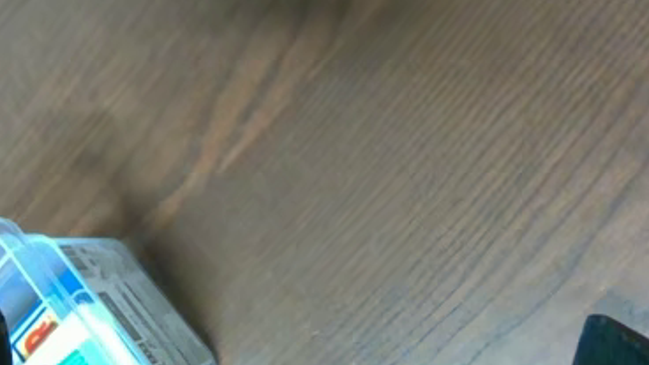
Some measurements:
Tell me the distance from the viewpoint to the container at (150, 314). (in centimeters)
Depth: 30.6 cm.
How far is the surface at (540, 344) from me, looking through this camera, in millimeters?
283 mm or so.
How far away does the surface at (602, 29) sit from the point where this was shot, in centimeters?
I'd say 28.1 cm.
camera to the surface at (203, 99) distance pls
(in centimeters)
Maybe 33.5 cm.
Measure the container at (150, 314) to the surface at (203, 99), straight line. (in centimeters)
~12.5 cm
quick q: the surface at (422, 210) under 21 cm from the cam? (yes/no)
no
